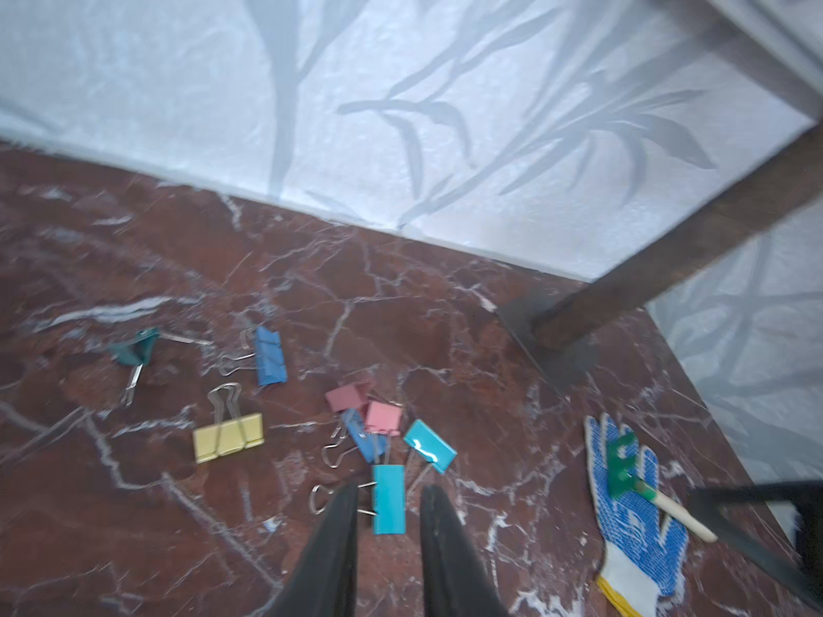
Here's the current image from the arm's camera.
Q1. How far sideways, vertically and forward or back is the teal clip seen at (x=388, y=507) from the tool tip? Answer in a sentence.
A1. Your fingertips get to the teal clip seen at (x=388, y=507) if you move the hand 0.0 cm left, 19.2 cm down and 13.2 cm forward.

